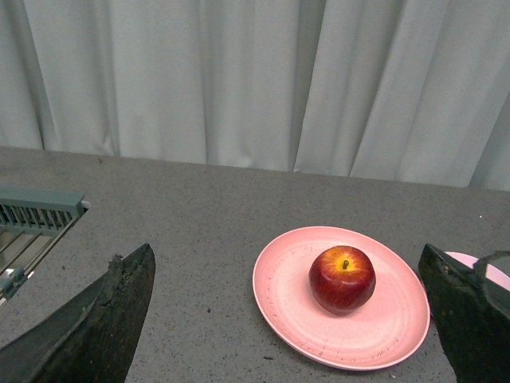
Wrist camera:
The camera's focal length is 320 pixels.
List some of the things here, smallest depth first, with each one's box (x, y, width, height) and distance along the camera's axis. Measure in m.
- red apple: [308, 246, 68, 69]; 0.374 m
- pink plate: [253, 227, 177, 143]; 0.391 m
- white curtain: [0, 0, 510, 190]; 0.600 m
- green dish rack: [0, 185, 86, 120]; 0.631 m

